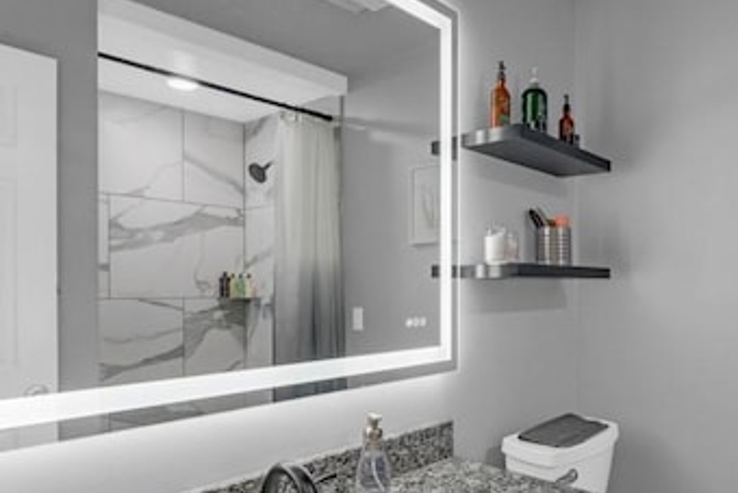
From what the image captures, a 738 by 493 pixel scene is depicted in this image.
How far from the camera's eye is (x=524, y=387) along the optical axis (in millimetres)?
1904

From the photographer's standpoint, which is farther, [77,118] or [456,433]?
[456,433]

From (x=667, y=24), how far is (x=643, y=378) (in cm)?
129

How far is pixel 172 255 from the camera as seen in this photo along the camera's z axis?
112 cm

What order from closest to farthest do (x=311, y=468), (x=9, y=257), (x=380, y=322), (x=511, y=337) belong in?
(x=9, y=257), (x=311, y=468), (x=380, y=322), (x=511, y=337)

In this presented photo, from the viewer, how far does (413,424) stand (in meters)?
1.53

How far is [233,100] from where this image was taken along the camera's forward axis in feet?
4.01

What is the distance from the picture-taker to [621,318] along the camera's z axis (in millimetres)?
2053

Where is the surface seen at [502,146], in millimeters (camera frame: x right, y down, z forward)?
(410, -294, 1704)

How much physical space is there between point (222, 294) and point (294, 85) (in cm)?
49

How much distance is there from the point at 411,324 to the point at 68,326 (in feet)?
2.67

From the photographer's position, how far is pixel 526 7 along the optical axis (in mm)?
2000

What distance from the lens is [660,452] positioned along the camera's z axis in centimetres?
192

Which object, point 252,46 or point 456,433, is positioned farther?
point 456,433

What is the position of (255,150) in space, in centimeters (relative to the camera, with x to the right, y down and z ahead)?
(-22, -19, 124)

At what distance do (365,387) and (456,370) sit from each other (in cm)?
36

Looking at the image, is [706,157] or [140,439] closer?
[140,439]

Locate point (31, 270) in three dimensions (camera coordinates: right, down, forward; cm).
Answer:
(-51, 4, 98)

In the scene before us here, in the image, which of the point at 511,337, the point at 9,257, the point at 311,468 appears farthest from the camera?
the point at 511,337

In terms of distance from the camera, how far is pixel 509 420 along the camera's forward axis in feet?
5.99

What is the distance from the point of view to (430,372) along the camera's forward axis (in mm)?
1568

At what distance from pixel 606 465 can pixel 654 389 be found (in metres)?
0.37

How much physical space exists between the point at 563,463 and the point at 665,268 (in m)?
0.83
